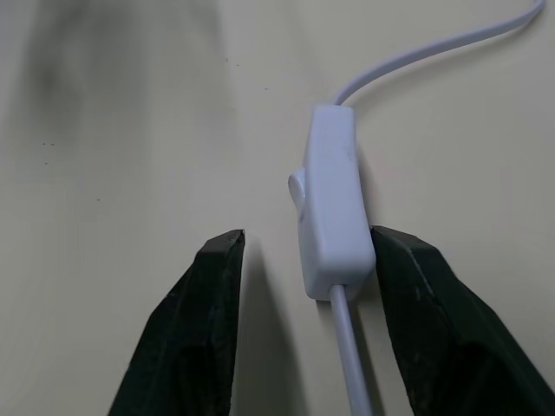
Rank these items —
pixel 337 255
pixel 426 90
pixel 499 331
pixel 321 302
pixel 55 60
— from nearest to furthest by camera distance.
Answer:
1. pixel 499 331
2. pixel 337 255
3. pixel 321 302
4. pixel 426 90
5. pixel 55 60

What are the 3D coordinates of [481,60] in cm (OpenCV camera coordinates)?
(9.1, -6.4, 14.7)

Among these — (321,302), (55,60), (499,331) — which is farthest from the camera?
(55,60)

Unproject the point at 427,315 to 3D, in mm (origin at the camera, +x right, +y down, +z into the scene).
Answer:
(30, 21, 65)

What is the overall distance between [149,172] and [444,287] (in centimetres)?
11.4

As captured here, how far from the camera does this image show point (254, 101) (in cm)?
15.2

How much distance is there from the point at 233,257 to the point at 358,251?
1.21 inches

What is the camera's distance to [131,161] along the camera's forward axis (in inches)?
5.59

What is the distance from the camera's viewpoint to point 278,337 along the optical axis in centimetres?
10.1

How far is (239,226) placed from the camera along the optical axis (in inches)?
4.75

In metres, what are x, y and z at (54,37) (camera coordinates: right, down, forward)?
(-0.123, -0.096, 0.191)

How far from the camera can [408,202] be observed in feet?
0.383

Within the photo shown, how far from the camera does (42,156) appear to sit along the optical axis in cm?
14.8

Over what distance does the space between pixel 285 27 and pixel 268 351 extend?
0.155m

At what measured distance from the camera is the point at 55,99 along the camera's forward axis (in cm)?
16.6

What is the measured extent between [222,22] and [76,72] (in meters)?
0.080

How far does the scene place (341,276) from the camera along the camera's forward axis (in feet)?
0.275

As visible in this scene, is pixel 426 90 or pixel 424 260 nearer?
pixel 424 260

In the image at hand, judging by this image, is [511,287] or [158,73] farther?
[158,73]

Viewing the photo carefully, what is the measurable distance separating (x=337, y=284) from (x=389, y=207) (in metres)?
0.043

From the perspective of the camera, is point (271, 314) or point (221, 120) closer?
point (271, 314)

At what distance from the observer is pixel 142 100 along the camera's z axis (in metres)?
0.160

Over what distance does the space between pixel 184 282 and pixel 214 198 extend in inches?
2.33
